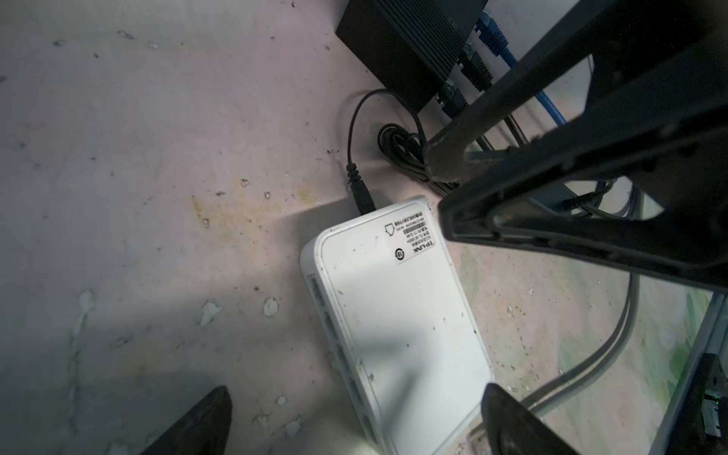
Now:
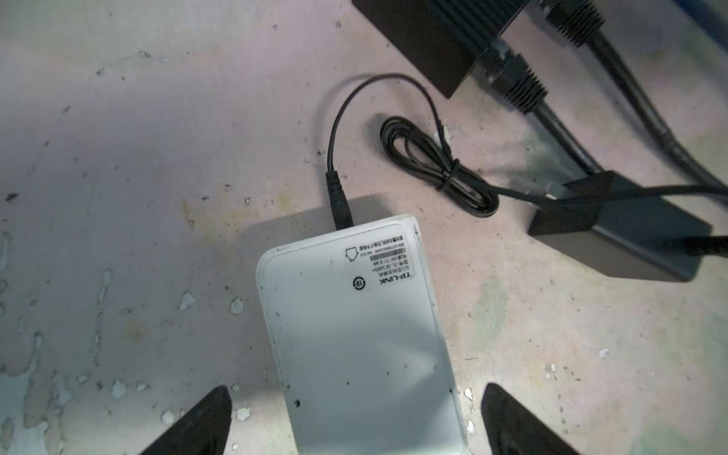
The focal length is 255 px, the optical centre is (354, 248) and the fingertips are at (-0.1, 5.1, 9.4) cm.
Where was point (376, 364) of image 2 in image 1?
[424, 322]
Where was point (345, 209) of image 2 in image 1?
[366, 197]
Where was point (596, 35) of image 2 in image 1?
[489, 85]
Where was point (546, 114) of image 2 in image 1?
[477, 131]
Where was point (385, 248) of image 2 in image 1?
[412, 223]
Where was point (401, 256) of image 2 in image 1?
[424, 228]
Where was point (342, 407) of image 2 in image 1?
[407, 368]
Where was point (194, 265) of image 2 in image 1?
[215, 268]
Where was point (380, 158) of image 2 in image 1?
[377, 158]
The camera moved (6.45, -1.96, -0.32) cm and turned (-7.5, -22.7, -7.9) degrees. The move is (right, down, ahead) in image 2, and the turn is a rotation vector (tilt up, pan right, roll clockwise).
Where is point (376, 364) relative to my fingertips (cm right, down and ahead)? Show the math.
Match in image 1: (424, 322)
Lens distortion: small
Corrected for the turn = (424, 322) rotated by (7.5, 22.7, 7.9) degrees = (536, 316)
Disparity in x = 536 - 376 = 160 px
Pixels from centre = 536 - 354 = 182 px
Depth = (focal length * move right - pixels from centre * move ahead) / disparity = (255 * 6.45 - 182 * (-0.32)) / 160 = (1644.75 - (-58.24)) / 160 = 1702.99 / 160 = 10.6 cm
Right of the camera: about 0.9 cm
Down from the camera: about 4.5 cm
Offset = (right, down, depth) - fingertips = (0.9, 4.5, 10.6) - (-0.1, 5.1, 9.4) = (1.0, -0.6, 1.2) cm
Between the fingers? maybe
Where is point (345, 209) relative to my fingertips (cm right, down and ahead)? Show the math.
Match in image 1: (366, 197)
Lens distortion: small
Corrected for the turn = (366, 197) rotated by (7.5, 22.7, 7.9) degrees = (489, 163)
Disparity in x = 489 - 345 = 144 px
Pixels from centre = 489 - 354 = 135 px
Depth = (focal length * move right - pixels from centre * move ahead) / disparity = (255 * 6.45 - 135 * (-0.32)) / 144 = (1644.75 - (-43.2)) / 144 = 1687.95 / 144 = 11.7 cm
Right of the camera: about -0.4 cm
Down from the camera: about -1.6 cm
Offset = (right, down, depth) - fingertips = (-0.4, -1.6, 11.7) - (-0.1, 5.1, 9.4) = (-0.3, -6.7, 2.3) cm
Between the fingers? no
